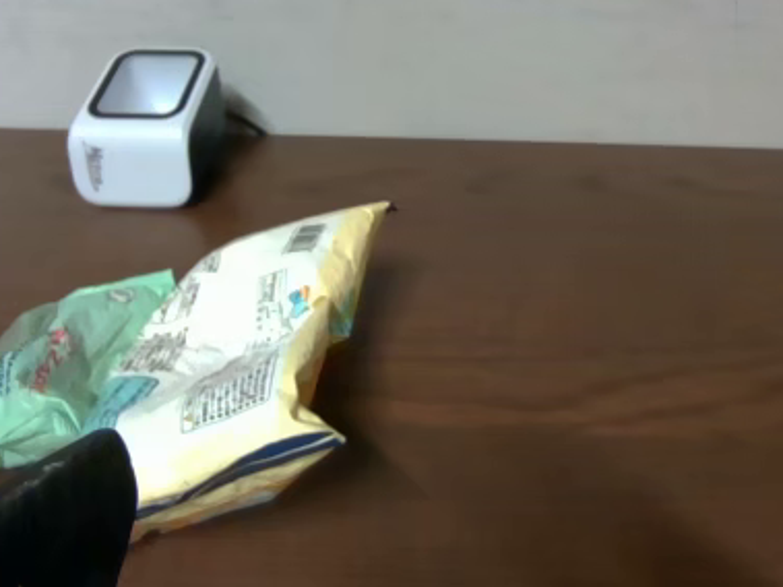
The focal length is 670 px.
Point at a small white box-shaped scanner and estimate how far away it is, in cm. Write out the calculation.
Pixel: (149, 120)
Endpoints: (71, 128), (222, 128)
Span in pixels = 222 − 71 = 151 px
Physical span ≈ 10.6 cm
Depth = focal length × physical span ÷ span in pixels = 670 × 10.6 ÷ 151 = 47.0 cm
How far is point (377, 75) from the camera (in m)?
0.582
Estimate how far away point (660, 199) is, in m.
0.520
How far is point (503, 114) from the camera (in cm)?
59.6
